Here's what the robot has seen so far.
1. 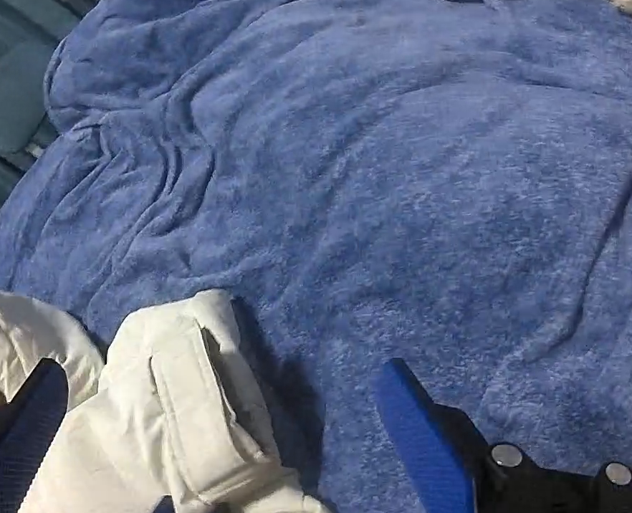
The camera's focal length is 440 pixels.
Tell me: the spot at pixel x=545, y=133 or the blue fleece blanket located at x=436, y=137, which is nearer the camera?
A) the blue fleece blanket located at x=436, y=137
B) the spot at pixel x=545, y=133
B
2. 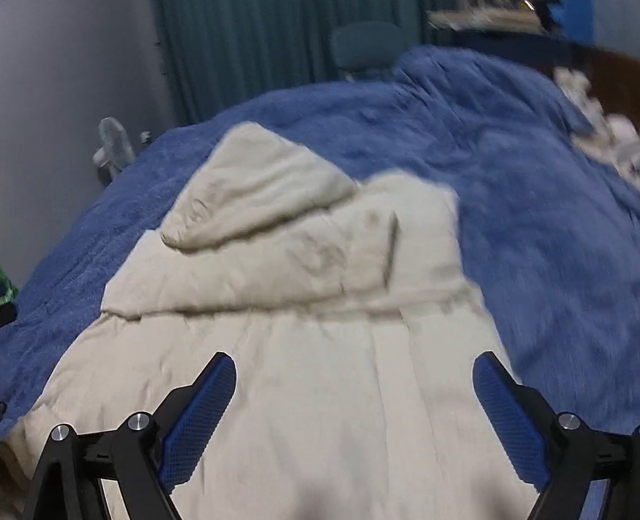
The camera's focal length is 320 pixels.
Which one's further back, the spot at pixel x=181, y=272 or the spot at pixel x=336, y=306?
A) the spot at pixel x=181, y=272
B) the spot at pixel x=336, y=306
A
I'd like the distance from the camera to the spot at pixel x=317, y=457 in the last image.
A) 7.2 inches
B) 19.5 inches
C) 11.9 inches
A
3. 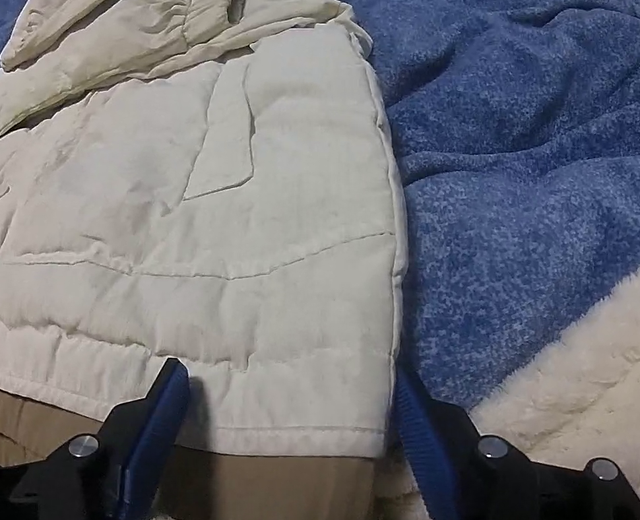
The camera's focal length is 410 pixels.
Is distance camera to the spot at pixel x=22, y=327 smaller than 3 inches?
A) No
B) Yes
A
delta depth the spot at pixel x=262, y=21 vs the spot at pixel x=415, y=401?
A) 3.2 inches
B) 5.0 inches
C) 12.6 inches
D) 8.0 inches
D
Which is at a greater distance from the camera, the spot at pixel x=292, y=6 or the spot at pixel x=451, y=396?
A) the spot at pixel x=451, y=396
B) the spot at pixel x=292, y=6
B
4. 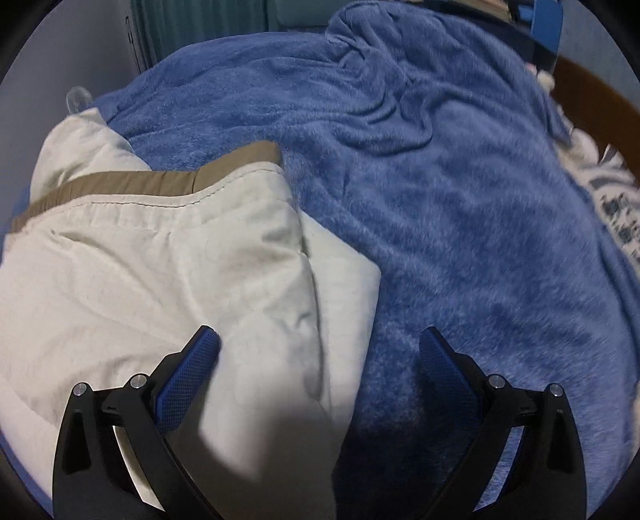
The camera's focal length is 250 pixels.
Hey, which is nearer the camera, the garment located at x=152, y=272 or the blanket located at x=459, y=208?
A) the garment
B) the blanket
A
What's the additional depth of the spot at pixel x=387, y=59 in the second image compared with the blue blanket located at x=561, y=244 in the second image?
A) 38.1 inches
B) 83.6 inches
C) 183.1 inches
A
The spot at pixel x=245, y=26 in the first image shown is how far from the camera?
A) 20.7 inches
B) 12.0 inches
A
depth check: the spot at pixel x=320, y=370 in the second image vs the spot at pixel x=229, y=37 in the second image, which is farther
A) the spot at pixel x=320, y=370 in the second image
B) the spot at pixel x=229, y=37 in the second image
B
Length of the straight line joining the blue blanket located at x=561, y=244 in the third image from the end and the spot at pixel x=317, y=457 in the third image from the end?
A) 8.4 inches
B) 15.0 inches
B
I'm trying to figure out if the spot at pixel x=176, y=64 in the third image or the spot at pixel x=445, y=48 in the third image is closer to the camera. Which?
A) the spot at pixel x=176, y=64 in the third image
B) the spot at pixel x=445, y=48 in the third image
B
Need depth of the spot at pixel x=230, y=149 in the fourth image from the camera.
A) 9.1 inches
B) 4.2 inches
A
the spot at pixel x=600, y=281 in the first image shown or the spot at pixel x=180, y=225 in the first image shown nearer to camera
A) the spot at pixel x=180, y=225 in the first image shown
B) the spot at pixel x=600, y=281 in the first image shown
B
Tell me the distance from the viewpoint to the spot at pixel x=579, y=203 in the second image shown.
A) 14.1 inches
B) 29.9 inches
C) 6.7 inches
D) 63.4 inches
A
